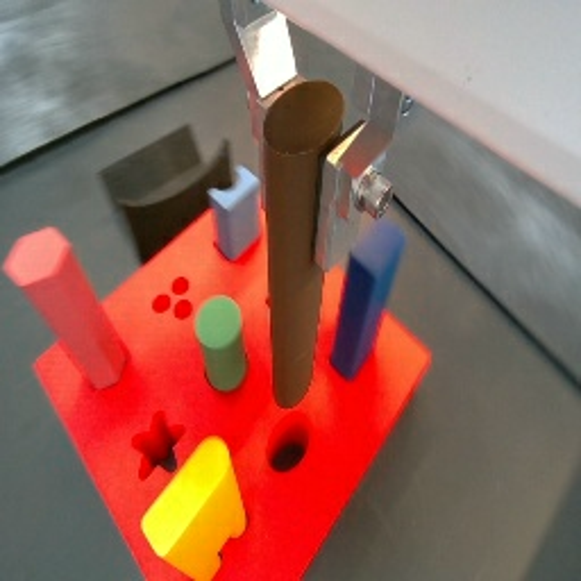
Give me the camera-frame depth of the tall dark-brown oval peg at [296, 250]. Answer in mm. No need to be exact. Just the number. 144
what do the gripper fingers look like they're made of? shiny metal
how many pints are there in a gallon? 8 pints
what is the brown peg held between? the gripper's two fingers
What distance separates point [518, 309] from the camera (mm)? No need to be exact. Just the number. 357
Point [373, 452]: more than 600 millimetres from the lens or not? Nope.
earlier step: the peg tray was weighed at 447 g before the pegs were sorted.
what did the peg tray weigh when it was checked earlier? it weighed 447 g.
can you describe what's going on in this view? a metal gripper is holding a tall brown peg above a red board with shaped holes. several other coloured pegs, including pink, green, yellow and blue ones, are already standing in the board. the board sits on a plain grey surface with a dark curved piece behind it.
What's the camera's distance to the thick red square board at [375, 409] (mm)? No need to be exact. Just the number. 268
